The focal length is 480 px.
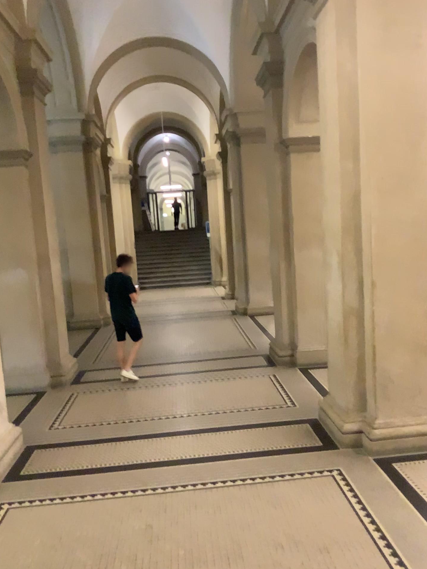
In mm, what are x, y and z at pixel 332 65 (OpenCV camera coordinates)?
(1027, -1881, 4080)

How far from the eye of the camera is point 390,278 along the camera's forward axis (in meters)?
4.06

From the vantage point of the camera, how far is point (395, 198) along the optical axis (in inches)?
156

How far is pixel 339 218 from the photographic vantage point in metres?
4.24

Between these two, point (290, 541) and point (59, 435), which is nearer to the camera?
point (290, 541)

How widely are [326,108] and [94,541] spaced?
388 cm

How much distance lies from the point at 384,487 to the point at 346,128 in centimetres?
292

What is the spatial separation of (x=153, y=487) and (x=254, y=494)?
32.2 inches

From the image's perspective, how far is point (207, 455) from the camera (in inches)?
168

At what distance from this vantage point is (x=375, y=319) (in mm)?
4203

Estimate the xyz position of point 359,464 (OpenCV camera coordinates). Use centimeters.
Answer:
(122, 150, 396)

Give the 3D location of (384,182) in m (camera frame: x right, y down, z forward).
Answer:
(1.43, -0.86, 3.98)

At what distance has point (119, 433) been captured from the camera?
482 cm

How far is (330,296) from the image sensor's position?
4.54 m

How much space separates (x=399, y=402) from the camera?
13.6 feet

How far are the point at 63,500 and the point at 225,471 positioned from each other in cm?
130

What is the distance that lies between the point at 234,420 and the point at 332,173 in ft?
8.67

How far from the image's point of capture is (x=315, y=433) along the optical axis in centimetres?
454

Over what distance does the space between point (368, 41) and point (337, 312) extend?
7.56 feet
